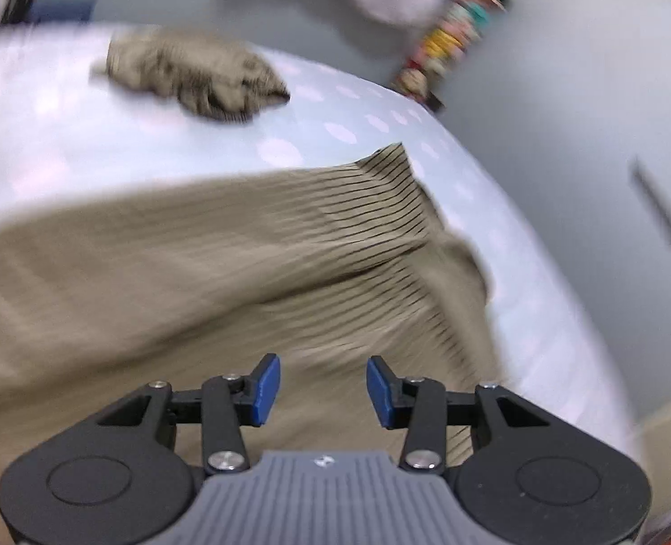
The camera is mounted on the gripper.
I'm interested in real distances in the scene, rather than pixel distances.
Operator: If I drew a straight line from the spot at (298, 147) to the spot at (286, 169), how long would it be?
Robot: about 82 mm
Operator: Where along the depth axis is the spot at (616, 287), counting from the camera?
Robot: about 1202 mm
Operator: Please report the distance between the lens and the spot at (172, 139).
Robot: about 371 mm
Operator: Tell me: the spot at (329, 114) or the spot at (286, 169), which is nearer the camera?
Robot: the spot at (286, 169)
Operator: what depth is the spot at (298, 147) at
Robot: about 492 mm
